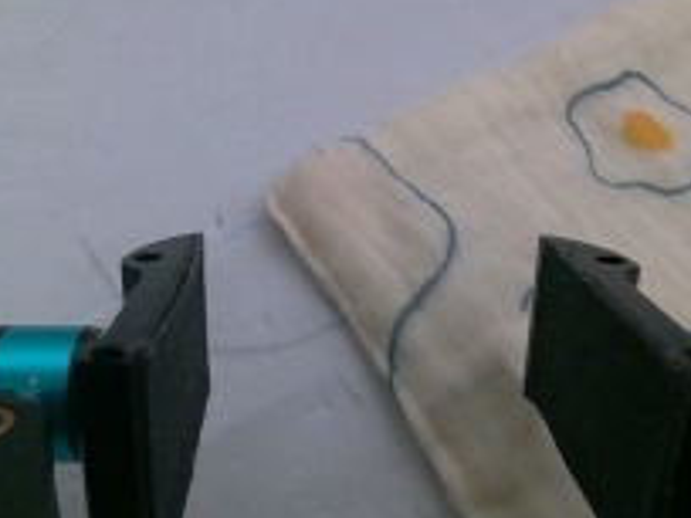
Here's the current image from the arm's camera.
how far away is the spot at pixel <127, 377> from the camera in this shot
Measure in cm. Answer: 6.7 cm.
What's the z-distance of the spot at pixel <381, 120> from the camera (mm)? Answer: 145 mm.
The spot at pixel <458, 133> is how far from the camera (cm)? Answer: 14.4 cm.
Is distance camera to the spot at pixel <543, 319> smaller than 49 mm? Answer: No.
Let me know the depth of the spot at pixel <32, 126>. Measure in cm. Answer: 13.8 cm.
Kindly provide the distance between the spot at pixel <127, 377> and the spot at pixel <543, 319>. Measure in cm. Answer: 5.5 cm.
